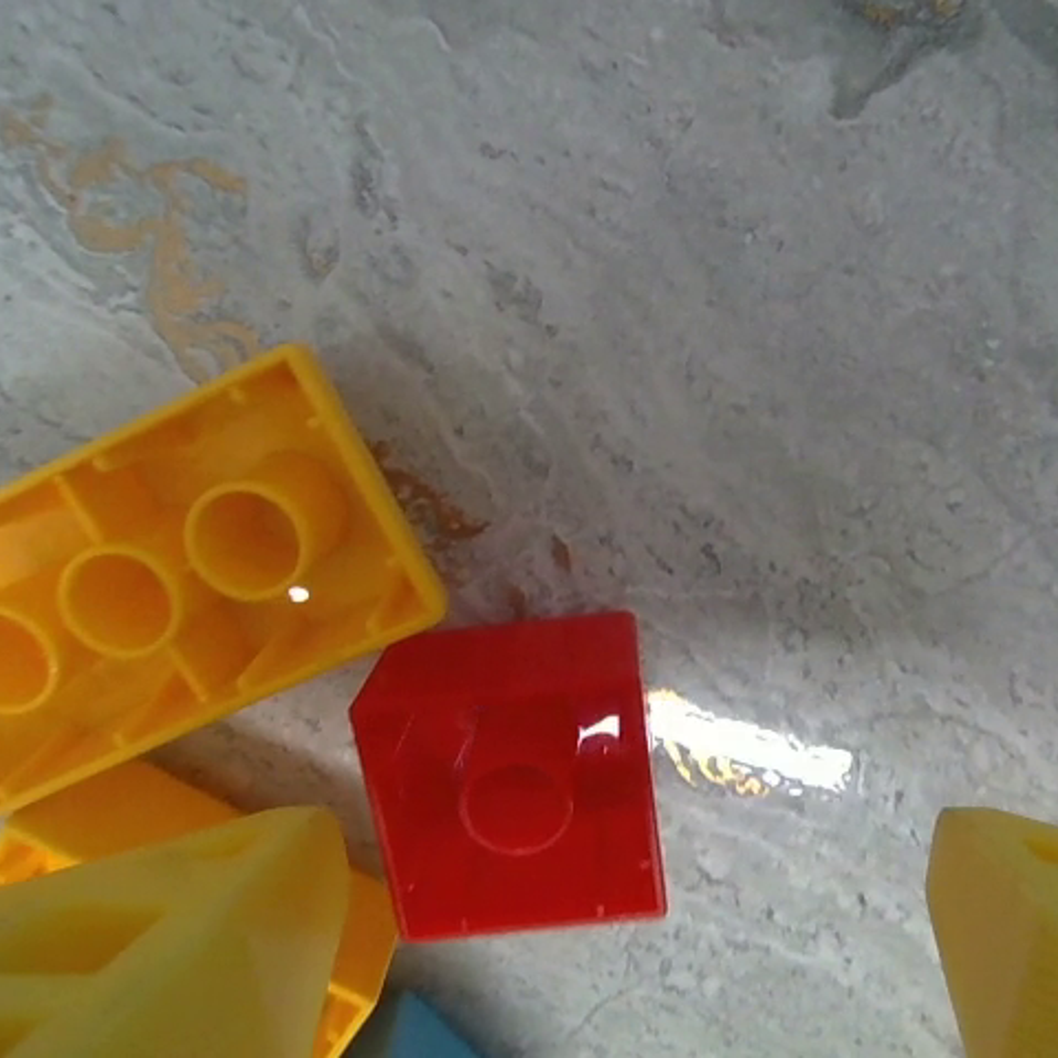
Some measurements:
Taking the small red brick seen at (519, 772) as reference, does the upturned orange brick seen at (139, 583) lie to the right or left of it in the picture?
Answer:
left
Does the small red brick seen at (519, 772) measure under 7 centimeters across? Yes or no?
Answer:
yes
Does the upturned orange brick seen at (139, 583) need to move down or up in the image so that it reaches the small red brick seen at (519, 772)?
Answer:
down
